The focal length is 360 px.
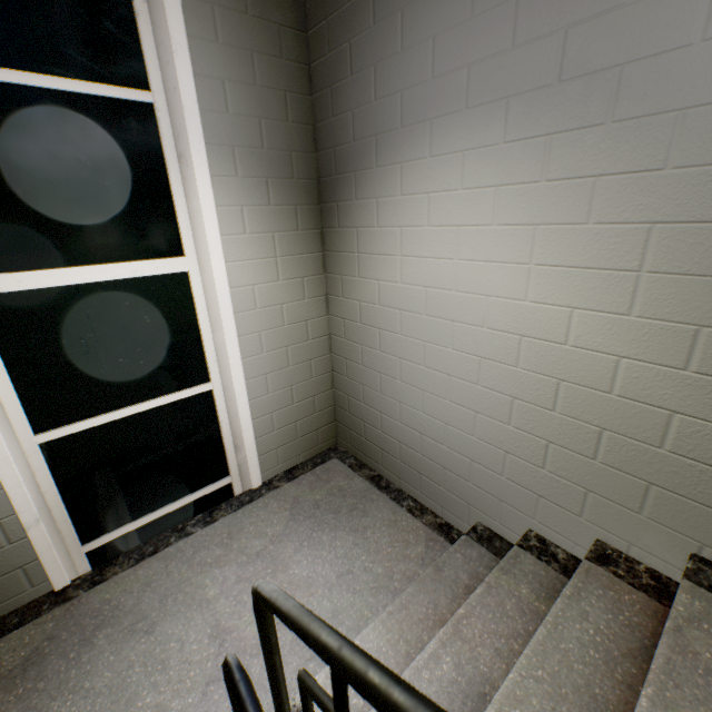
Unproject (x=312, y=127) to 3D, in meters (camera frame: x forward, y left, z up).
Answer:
(2.43, 0.30, 1.56)

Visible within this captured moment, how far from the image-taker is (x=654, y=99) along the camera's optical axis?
116cm

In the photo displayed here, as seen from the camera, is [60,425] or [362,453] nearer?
[60,425]

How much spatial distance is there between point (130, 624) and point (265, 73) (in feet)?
10.6

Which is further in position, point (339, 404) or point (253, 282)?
point (339, 404)

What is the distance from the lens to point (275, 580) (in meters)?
2.11

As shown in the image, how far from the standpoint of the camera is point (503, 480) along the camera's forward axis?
2012 mm

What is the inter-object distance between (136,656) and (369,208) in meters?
2.74

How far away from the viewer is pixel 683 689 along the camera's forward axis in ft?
3.31

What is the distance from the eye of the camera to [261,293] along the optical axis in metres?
2.50

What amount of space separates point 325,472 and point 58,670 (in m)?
1.82

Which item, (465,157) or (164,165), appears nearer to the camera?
(465,157)

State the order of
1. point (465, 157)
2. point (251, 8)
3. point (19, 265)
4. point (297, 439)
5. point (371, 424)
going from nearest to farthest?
point (465, 157) → point (19, 265) → point (251, 8) → point (371, 424) → point (297, 439)

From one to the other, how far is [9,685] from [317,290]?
270cm

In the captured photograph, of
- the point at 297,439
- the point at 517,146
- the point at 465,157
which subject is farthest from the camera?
the point at 297,439

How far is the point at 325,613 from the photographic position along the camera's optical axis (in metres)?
1.92

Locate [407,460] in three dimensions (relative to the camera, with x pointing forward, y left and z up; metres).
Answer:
(2.62, -0.38, -0.77)

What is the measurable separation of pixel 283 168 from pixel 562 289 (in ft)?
6.17

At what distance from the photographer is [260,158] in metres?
2.27

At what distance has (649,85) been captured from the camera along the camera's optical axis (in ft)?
3.80

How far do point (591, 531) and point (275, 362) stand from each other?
2160 millimetres

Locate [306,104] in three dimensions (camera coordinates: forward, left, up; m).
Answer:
(2.37, 0.33, 1.68)

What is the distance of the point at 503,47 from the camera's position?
1447 millimetres
